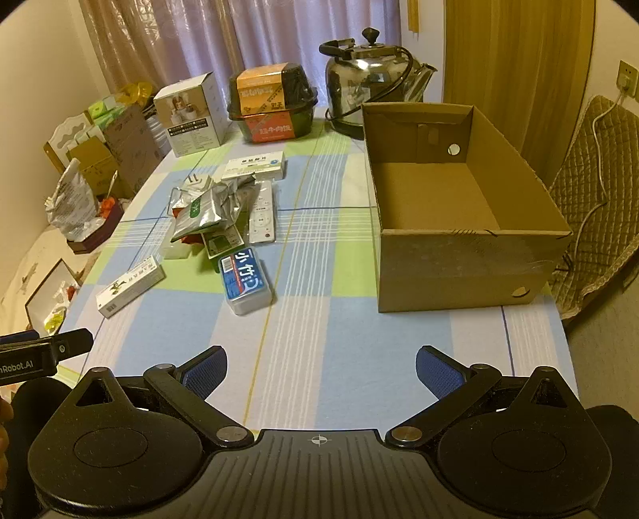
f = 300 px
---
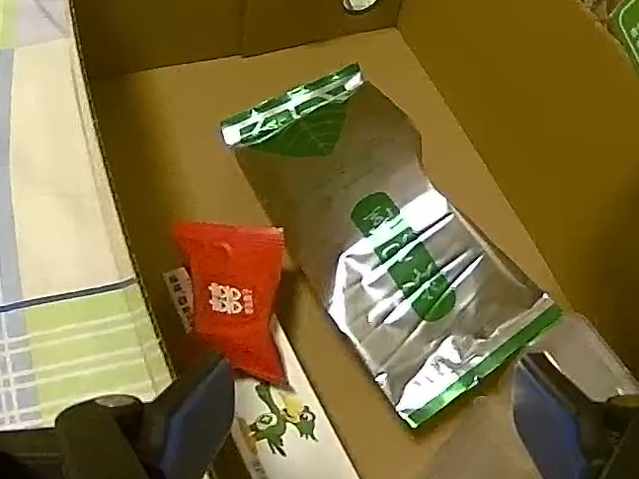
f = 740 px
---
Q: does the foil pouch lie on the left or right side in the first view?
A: left
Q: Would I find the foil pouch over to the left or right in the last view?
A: right
